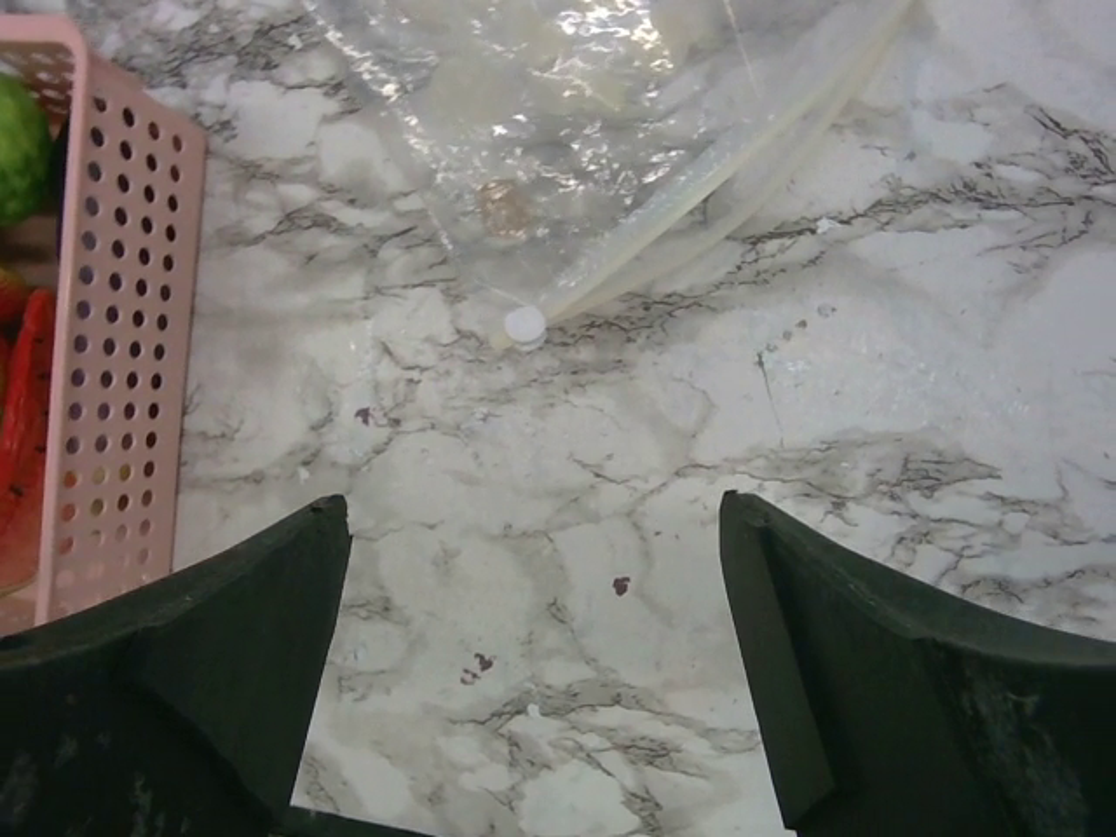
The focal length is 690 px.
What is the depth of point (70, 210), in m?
0.28
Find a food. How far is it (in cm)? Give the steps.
Position in the image: (28, 367)
Edges: (13, 589), (32, 293)
Size in the image = √((32 - 13)² + (589 - 293)²) = 297 px
Real size ≈ 14.1 cm
Distance = focal length × real size / size in the image = 690 × 14.1 / 297 = 32.8 cm
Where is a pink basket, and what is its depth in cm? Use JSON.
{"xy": [126, 271], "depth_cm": 31.2}
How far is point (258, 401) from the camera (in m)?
0.36
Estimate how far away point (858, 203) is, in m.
0.30
